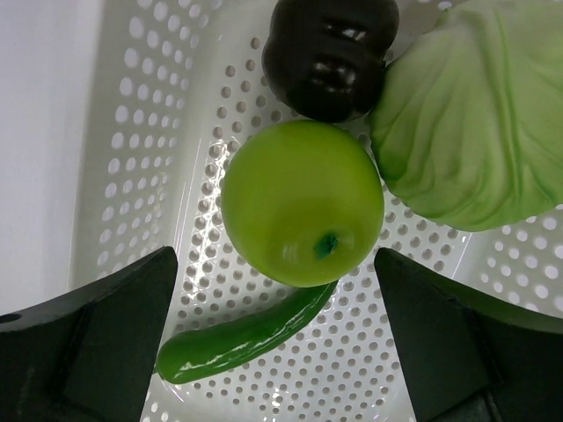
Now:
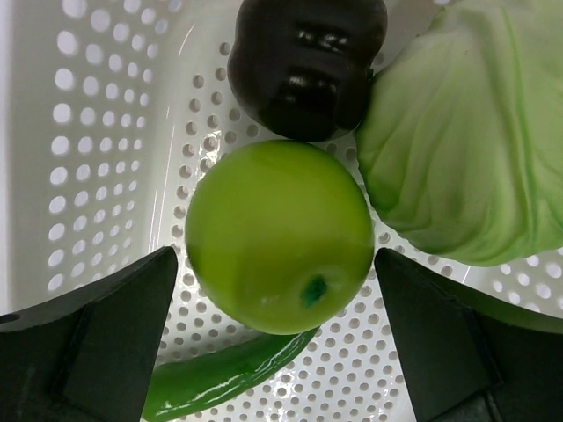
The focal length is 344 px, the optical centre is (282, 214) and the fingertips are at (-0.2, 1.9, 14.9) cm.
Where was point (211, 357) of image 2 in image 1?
[227, 325]
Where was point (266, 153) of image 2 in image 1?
[294, 128]
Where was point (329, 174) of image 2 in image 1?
[347, 147]
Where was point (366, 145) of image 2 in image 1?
[379, 123]
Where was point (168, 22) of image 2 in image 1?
[209, 17]
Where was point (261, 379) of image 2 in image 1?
[274, 345]
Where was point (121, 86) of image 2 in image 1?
[169, 70]
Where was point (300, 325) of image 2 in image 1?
[314, 278]
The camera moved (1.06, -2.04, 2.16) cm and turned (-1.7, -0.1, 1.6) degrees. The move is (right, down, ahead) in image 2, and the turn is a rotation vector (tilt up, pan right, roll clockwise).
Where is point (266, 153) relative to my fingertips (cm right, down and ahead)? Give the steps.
In image 1: (294, 128)
Lens distortion: small
Corrected for the turn = (294, 128) rotated by (1.7, 0.1, -1.6) degrees = (292, 117)
Parallax in y = 117 - 153 = -36 px
Pixels from centre = 117 - 214 = -97 px
Depth = (focal length · move down - pixels from centre · move ahead) / parallax = (344 · (-2.04) - (-97) · 2.16) / (-36) = (-701.76 - (-209.52)) / (-36) = -492.24 / (-36) = 13.7 cm
Right of the camera = (x - centre x) · depth / focal length = (266 - 282) · 13.7 / 344 = -0.6 cm
Down from the camera = (y - centre y) · depth / focal length = (153 - 214) · 13.7 / 344 = -2.4 cm
Offset = (right, down, depth) - fingertips = (-0.6, -2.4, 13.7) - (-0.2, 1.9, 14.9) = (-0.4, -4.3, -1.2) cm
If I closed now, would that point be between the fingertips? no
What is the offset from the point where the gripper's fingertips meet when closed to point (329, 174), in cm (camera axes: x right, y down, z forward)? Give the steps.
In image 1: (347, 147)
Lens distortion: small
Corrected for the turn = (347, 147) rotated by (1.7, 0.1, -1.6) degrees = (346, 135)
Parallax in y = 135 - 174 = -39 px
Pixels from centre = 135 - 214 = -79 px
Depth = (focal length · move down - pixels from centre · move ahead) / parallax = (344 · (-2.04) - (-79) · 2.16) / (-39) = (-701.76 - (-170.64)) / (-39) = -531.12 / (-39) = 13.6 cm
Right of the camera = (x - centre x) · depth / focal length = (329 - 282) · 13.6 / 344 = 1.9 cm
Down from the camera = (y - centre y) · depth / focal length = (174 - 214) · 13.6 / 344 = -1.6 cm
Offset = (right, down, depth) - fingertips = (1.9, -1.6, 13.6) - (-0.2, 1.9, 14.9) = (2.1, -3.5, -1.3) cm
If I closed now, would that point be between the fingertips? no
